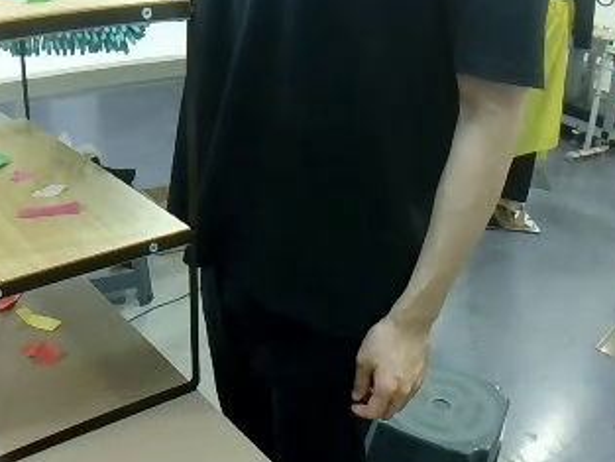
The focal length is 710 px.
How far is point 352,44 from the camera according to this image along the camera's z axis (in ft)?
2.06

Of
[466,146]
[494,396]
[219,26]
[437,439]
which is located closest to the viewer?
[466,146]

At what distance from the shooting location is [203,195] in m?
0.80

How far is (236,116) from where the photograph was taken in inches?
28.72

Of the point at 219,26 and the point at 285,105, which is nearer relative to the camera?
the point at 285,105

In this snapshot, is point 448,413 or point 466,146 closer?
point 466,146

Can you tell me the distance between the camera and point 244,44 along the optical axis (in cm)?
69.0

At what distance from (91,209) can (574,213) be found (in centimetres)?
335.0

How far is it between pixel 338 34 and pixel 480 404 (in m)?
0.94

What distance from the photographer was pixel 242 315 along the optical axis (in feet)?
2.87

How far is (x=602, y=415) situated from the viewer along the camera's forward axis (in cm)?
198.8

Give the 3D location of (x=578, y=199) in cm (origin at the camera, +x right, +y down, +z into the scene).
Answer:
(149.7, -20.8, 373.7)

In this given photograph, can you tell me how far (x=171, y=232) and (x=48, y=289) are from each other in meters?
0.28

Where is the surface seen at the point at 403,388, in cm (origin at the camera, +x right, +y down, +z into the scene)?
(9.3, 14.7, 65.8)

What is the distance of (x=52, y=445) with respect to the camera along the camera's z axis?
21.35 inches

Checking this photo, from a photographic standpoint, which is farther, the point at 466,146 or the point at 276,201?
the point at 276,201

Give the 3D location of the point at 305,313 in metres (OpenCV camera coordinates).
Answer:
(-0.002, 0.090, 0.772)

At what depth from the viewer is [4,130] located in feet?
2.58

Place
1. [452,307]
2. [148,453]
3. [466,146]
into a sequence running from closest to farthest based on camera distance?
[148,453], [466,146], [452,307]

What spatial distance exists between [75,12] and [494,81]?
1.108 ft

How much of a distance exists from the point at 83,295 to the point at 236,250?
0.18 metres

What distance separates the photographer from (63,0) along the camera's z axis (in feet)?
1.54

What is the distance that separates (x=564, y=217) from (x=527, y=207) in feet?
0.65
